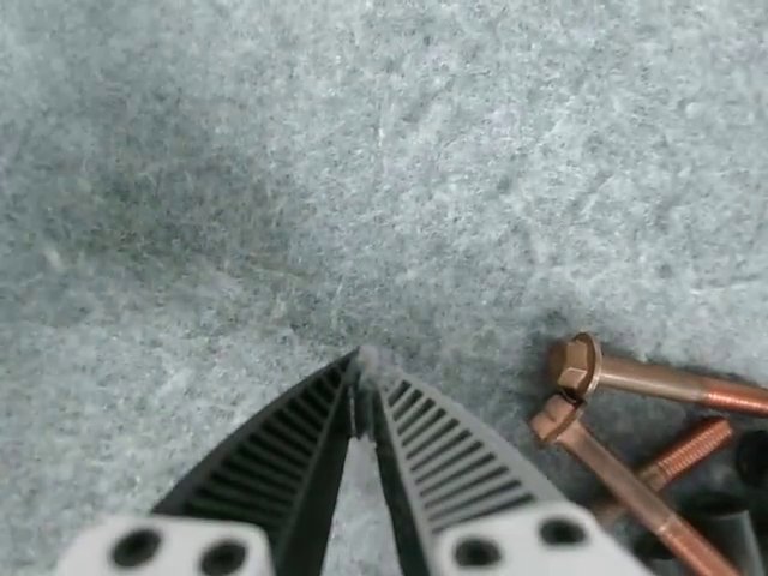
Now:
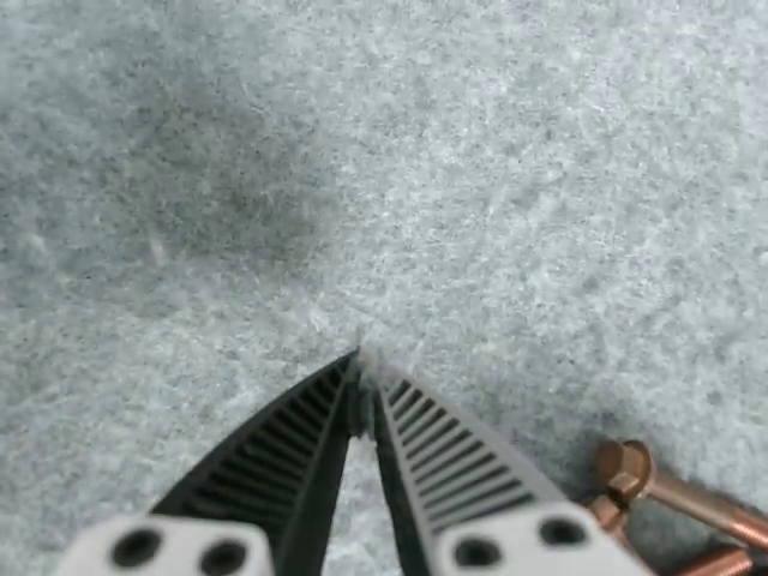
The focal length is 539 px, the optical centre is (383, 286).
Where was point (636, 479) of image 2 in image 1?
[584, 371]
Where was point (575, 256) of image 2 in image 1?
[483, 159]
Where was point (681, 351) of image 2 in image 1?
[617, 230]
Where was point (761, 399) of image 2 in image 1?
[717, 260]
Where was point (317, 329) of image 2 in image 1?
[233, 298]
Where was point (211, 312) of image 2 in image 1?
[124, 306]
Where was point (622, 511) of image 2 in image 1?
[577, 407]
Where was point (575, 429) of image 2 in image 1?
[520, 336]
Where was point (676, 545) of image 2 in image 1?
[652, 429]
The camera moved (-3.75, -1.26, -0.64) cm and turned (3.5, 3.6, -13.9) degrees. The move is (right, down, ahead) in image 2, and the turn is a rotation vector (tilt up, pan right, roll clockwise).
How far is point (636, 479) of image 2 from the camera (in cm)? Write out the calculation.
Same point in image 1: (584, 371)
Lens distortion: small
Corrected for the turn = (584, 371) rotated by (-3.5, -3.6, 13.9) degrees = (519, 445)
Parallax in x = 519 - 636 = -117 px
Pixels from centre = 519 - 383 = 136 px
Depth = (focal length * move right - pixels from centre * move ahead) / parallax = (539 * (-3.75) - 136 * (-0.64)) / (-117) = (-2021.25 - (-87.04)) / (-117) = -1934.21 / (-117) = 16.5 cm
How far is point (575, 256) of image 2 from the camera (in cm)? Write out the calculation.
Same point in image 1: (483, 159)
Lens distortion: small
Corrected for the turn = (483, 159) rotated by (-3.5, -3.6, 13.9) degrees = (471, 217)
Parallax in x = 471 - 575 = -104 px
Pixels from centre = 471 - 383 = 88 px
Depth = (focal length * move right - pixels from centre * move ahead) / parallax = (539 * (-3.75) - 88 * (-0.64)) / (-104) = (-2021.25 - (-56.32)) / (-104) = -1964.93 / (-104) = 18.9 cm
